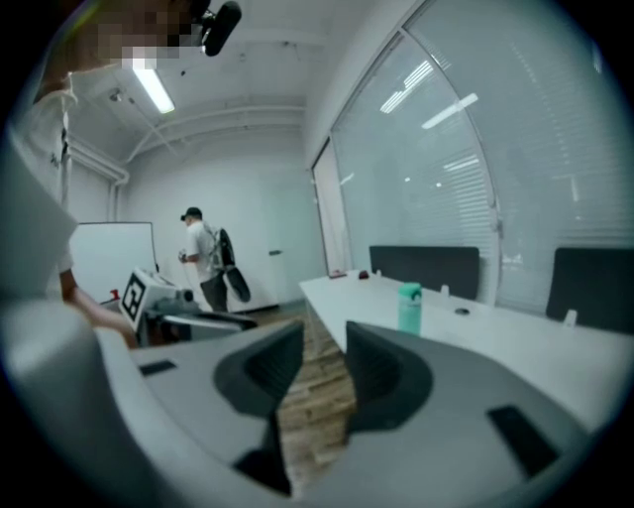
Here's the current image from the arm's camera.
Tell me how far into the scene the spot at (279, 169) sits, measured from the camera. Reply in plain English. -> Approximately 2.42m.
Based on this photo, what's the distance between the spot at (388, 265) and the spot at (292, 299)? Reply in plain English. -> Around 1.87m.
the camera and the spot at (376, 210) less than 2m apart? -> Yes
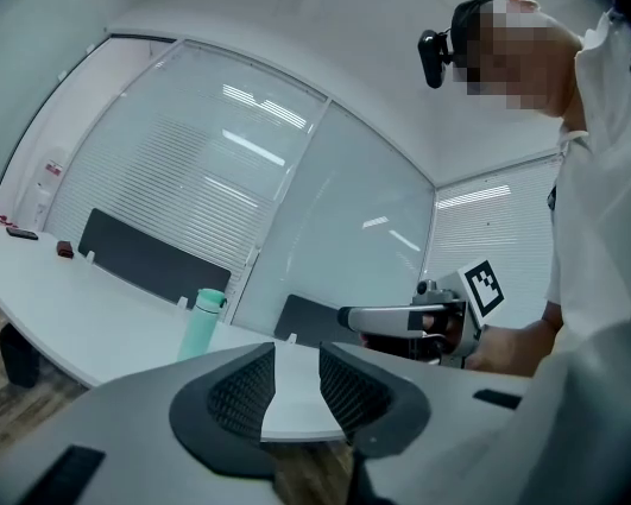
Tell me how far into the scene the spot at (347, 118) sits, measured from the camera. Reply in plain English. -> Approximately 1.18m.
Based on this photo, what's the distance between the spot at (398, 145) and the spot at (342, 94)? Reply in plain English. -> Around 0.62m.
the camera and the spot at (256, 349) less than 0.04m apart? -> No
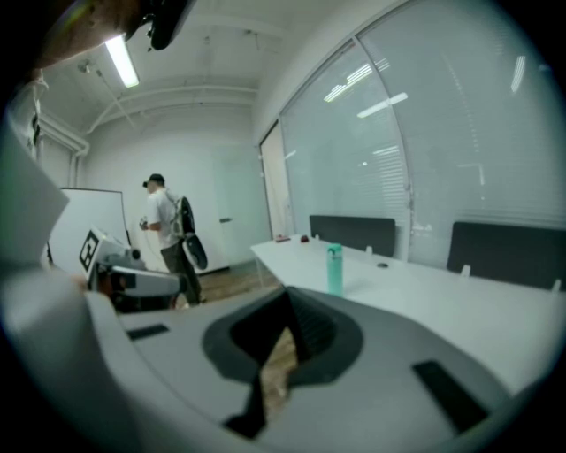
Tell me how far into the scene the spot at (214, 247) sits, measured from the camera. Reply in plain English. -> Approximately 2.24m.
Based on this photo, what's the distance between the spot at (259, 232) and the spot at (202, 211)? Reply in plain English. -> Around 1.13m.
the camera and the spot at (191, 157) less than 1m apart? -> No
